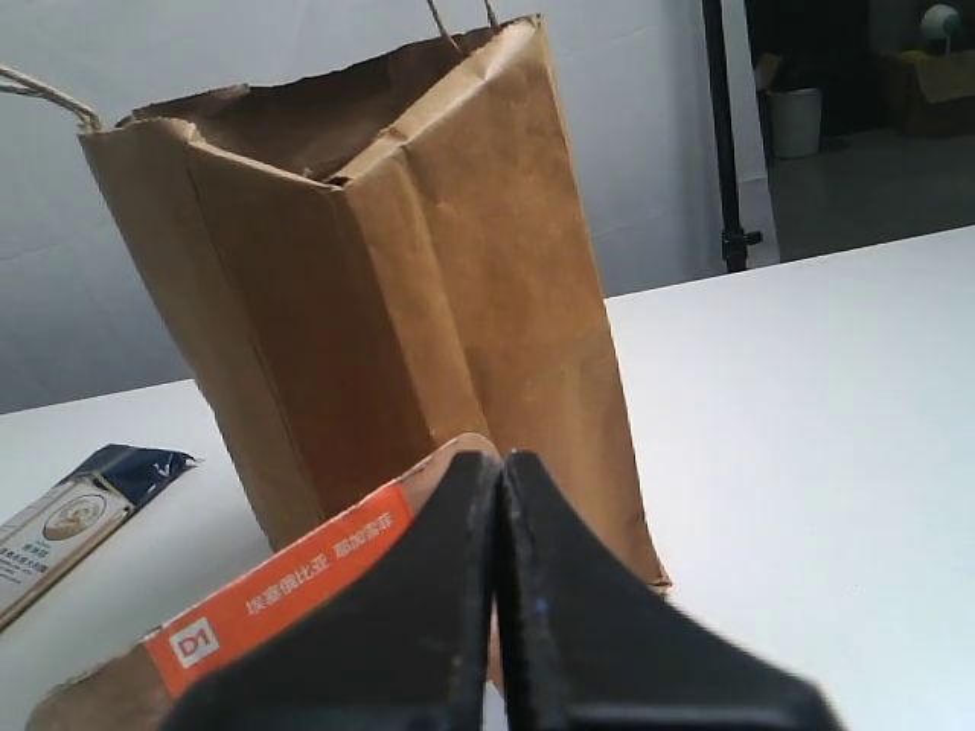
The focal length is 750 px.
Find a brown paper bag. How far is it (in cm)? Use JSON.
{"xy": [357, 239], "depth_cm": 22.8}
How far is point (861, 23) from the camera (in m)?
3.590
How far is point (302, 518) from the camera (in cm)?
30.3
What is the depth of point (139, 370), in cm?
104.9
